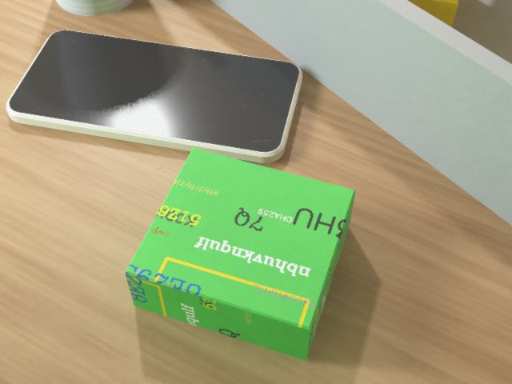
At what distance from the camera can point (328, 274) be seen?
11.20 inches

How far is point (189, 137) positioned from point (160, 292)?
0.103 m

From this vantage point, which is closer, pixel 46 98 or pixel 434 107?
pixel 434 107

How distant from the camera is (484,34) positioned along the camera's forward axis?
0.423m

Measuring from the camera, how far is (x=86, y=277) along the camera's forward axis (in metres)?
0.317

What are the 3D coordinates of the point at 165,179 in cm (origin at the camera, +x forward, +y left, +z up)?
(35.4, 4.7, 0.6)

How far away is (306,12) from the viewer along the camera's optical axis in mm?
375

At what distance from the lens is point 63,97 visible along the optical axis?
0.380 m

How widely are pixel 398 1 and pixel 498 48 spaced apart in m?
0.119

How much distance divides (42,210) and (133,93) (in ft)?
0.282

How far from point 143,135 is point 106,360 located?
0.126 metres

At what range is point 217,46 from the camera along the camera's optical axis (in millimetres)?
421

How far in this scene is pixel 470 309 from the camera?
30.7 cm

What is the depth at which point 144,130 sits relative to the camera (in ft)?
1.196

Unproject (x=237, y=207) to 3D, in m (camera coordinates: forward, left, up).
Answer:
(0.305, 0.008, -0.007)

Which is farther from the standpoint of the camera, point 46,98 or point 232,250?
point 46,98

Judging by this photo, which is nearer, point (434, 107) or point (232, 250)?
point (232, 250)

